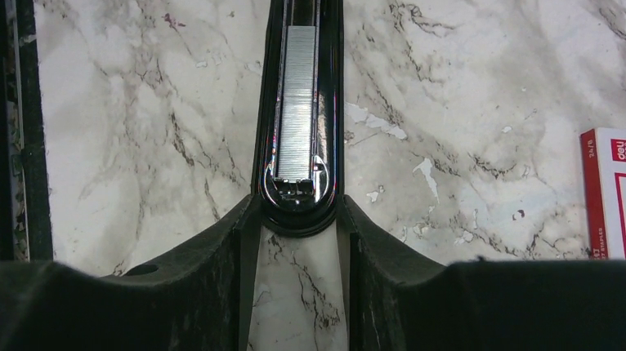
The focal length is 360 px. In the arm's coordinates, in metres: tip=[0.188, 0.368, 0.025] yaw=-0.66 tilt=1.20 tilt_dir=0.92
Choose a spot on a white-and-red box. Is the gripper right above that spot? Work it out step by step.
White-and-red box: at (619, 151)
Going straight down, the gripper lands at: (300, 202)
Gap right in the picture ~ 0.138 m
Gap up in the picture ~ 0.021 m
Picture right, in the arm's axes = (cos(yaw), sin(yaw)) = (cos(-0.66), sin(-0.66)) = (0.790, -0.613)
Picture up, in the arm's axes = (-sin(yaw), cos(yaw)) = (0.613, 0.790)
Move = gap right * picture right + gap up * picture up = 0.138 * (0.790, -0.613) + 0.021 * (0.613, 0.790) = (0.122, -0.068) m
New position = tip + move = (0.188, 0.368) + (0.122, -0.068) = (0.310, 0.300) m
Length of the move = sqrt(0.122**2 + (-0.068)**2) = 0.140 m
Lined up (within 0.02 m)? 0.140 >= 0.02, so no
